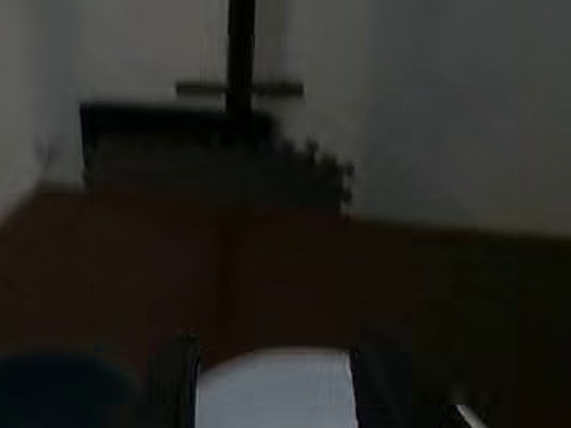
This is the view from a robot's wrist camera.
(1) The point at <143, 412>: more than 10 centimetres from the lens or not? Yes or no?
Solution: No
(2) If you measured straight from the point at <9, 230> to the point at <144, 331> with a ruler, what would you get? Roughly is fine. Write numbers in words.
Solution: Twenty centimetres
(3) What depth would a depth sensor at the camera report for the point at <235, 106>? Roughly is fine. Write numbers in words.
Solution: One hundred twenty-five centimetres
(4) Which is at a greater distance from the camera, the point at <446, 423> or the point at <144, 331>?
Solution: The point at <144, 331>
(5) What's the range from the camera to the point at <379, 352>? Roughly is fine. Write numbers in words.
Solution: Ten centimetres
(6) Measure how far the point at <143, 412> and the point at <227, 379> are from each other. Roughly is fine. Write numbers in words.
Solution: Twenty-seven centimetres
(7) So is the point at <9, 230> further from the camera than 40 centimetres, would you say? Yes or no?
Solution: Yes
